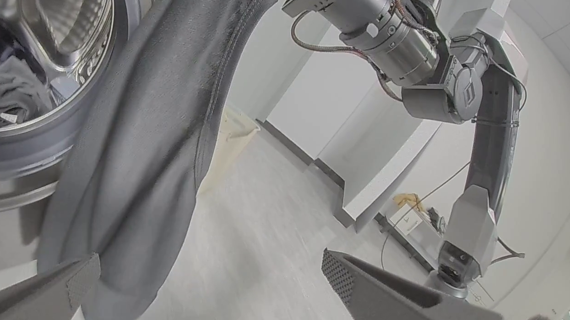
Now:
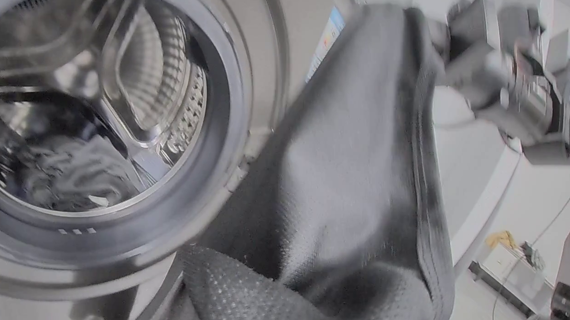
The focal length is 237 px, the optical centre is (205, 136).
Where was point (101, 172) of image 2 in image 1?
[12, 89]
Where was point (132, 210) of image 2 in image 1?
[38, 125]
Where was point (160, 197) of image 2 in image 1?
[65, 114]
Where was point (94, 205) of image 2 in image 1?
[4, 122]
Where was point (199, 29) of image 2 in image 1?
out of view
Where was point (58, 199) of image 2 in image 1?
out of view
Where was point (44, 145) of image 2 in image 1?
out of view
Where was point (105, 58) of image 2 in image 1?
out of view
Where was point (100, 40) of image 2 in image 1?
out of view
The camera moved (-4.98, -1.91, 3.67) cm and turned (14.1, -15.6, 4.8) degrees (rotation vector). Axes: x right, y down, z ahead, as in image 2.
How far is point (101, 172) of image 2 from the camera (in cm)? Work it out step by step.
Same point in image 1: (12, 89)
Lens distortion: too large to triangulate
Depth ≈ 35.0 cm
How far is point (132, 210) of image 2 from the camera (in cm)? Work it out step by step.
Same point in image 1: (38, 125)
Lens distortion: too large to triangulate
Depth ≈ 33.3 cm
